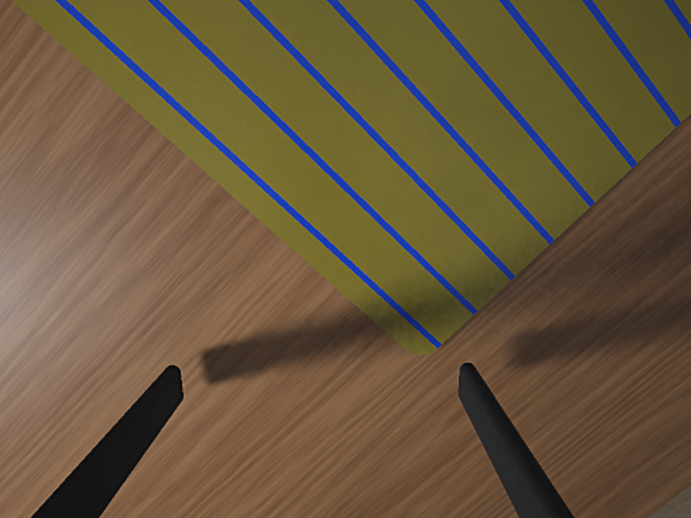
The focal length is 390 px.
I want the one farther from the camera, the point at column 494, row 511 or the point at column 670, row 269.
=> The point at column 494, row 511.
Estimate the camera's range to the point at column 667, row 507. No need to be exact.
=> Roughly 1166 millimetres.
camera to the point at column 180, row 456 distance pls
No need to be exact.
=> Roughly 161 millimetres.
please estimate depth for the point at column 398, row 124
No need to be exact.
=> Roughly 130 millimetres.
